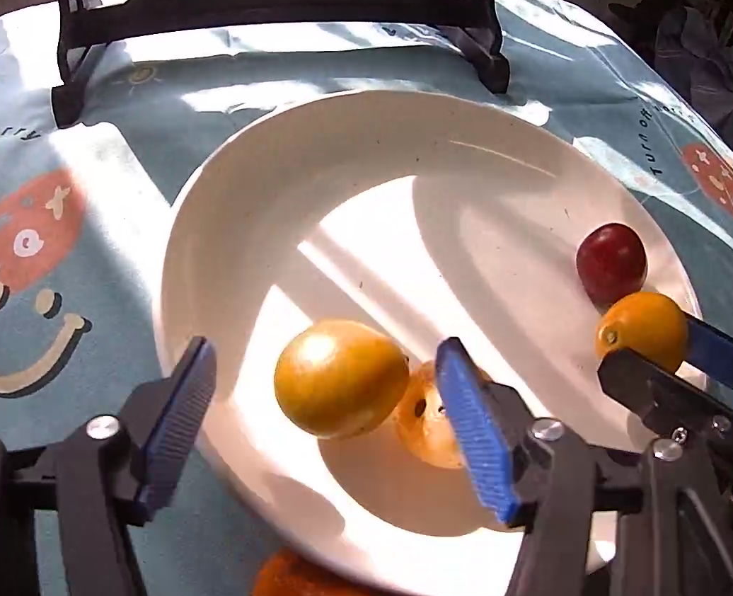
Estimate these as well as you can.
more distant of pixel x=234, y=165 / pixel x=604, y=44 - pixel x=604, y=44
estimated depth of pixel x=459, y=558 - 122 millimeters
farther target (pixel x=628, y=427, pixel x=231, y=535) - pixel x=628, y=427
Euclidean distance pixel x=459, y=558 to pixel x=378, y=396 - 65 millimeters
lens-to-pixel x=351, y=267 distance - 195 millimeters
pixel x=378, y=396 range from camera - 120 millimeters
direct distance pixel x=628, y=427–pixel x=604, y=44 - 470 millimeters
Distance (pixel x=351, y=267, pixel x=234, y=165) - 72 millimeters
